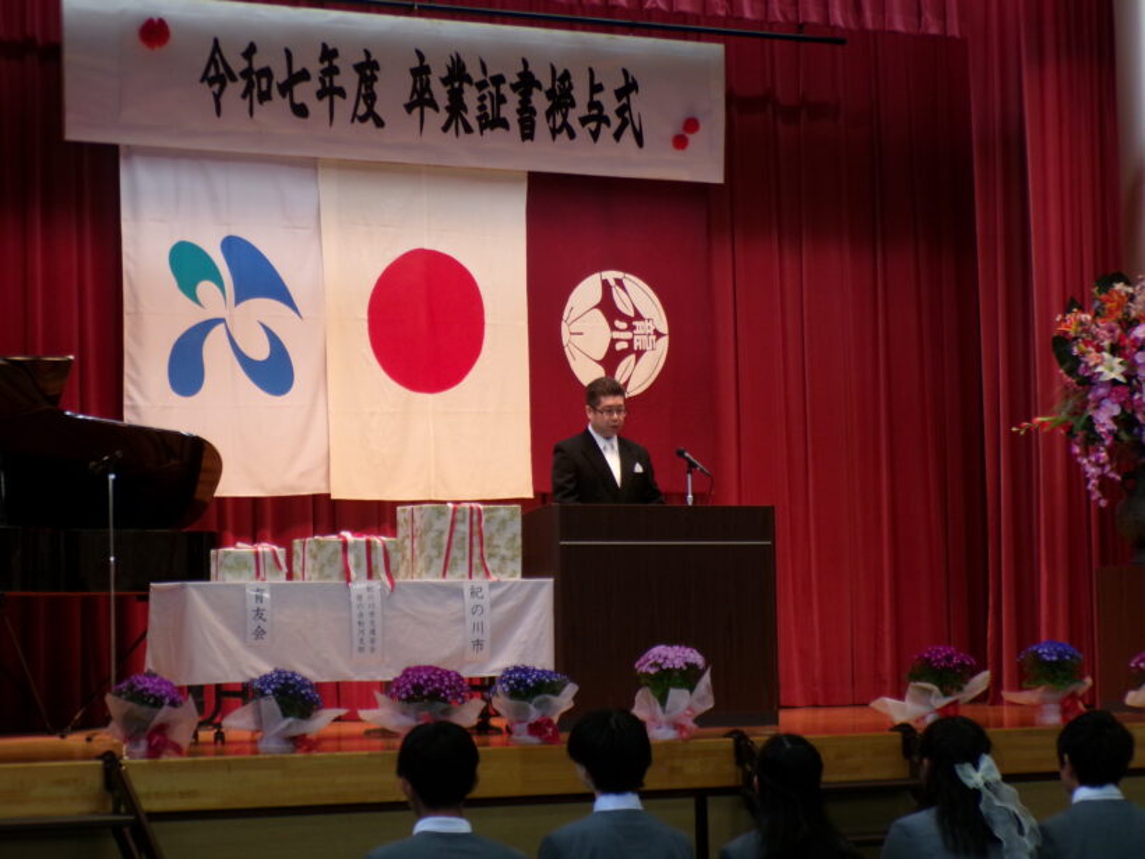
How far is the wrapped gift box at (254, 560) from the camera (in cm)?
1266.9
